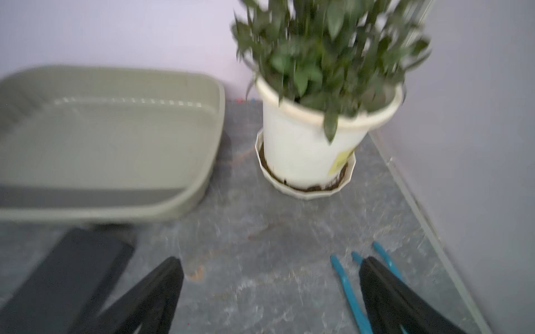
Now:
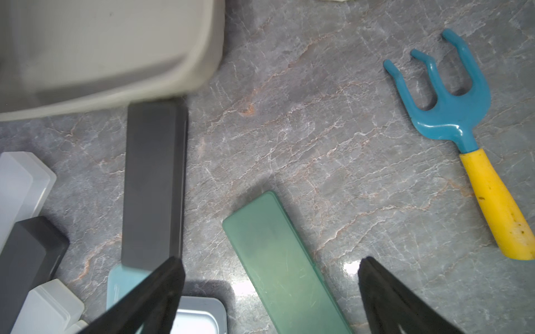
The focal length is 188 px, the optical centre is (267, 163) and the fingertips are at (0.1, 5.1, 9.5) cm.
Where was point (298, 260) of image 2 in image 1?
out of view
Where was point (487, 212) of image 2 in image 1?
out of view
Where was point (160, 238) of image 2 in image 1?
out of view
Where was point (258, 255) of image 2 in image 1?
out of view
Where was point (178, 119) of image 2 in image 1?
[111, 267]
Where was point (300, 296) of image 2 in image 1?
out of view
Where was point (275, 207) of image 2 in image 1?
out of view
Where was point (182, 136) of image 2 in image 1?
[103, 290]
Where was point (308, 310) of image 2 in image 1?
out of view
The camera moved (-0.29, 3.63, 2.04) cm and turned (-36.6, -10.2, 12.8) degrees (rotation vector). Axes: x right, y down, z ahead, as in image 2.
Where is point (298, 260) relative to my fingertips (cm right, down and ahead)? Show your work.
In image 1: out of view, so can't triangulate
Depth ≈ 19.9 cm
Right of the camera ≈ 3.2 cm
Down from the camera ≈ 9.7 cm
From the fingertips = (right, down, depth) − fingertips = (3.2, 9.7, 19.9) − (0.1, 5.1, 9.5) = (3.1, 4.6, 10.4) cm
Between the fingers? no
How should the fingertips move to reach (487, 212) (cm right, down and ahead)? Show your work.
In image 1: out of view, so can't triangulate
Depth ≈ 18.2 cm
Right of the camera ≈ 21.4 cm
Down from the camera ≈ 4.5 cm
From the fingertips = (right, down, depth) − fingertips = (21.4, 4.5, 18.2) − (0.1, 5.1, 9.5) = (21.3, -0.6, 8.7) cm
Between the fingers? no
